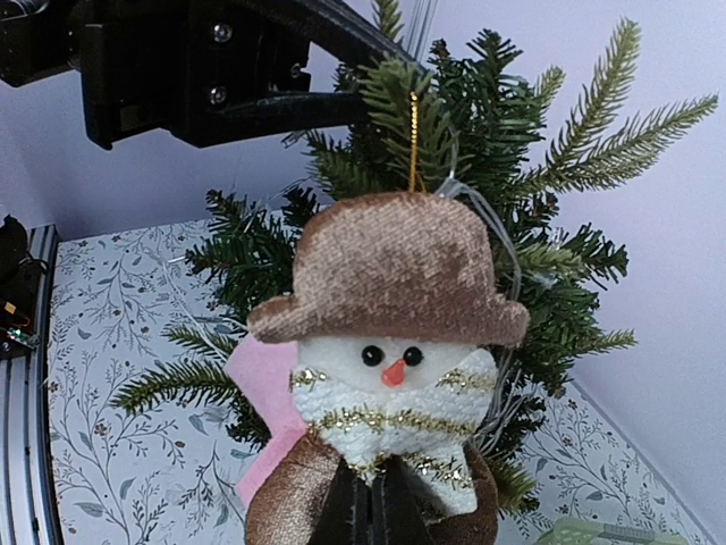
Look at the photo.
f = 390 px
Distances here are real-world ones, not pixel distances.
Compute the norm of the vector from the spot at (530,475) to the spot at (247,354). Tell me briefly.
Estimated: 437mm.

Where along the depth axis is the spot at (530,475), counting from the camera? Answer in a sentence.
Its depth is about 408mm.

How far is the spot at (689,218) away from the spot at (272,101)? Tell me briefly.
Best guess: 538mm.

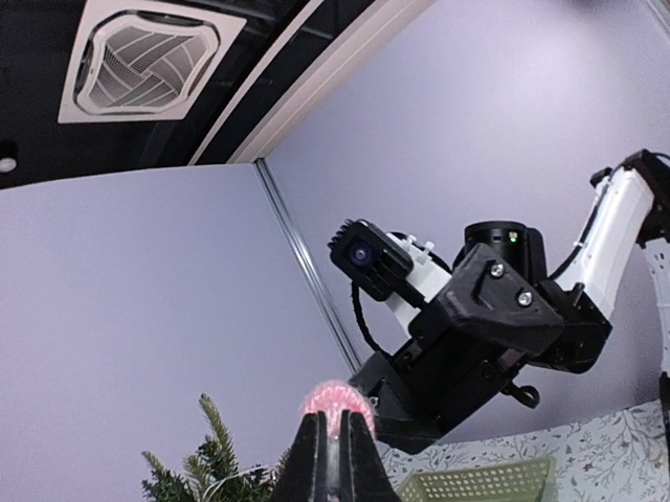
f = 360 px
Compute the norm of the vector from the spot at (34,206) to the spot at (181,241). Tell me briefly.
Estimated: 361mm.

Where along the depth axis is the spot at (34,206), counting from the camera? Answer in a sentence.
Its depth is about 569mm.

How far is the spot at (119,60) away from the spot at (76,150)? Tell me briefly.
Best guess: 1396mm.

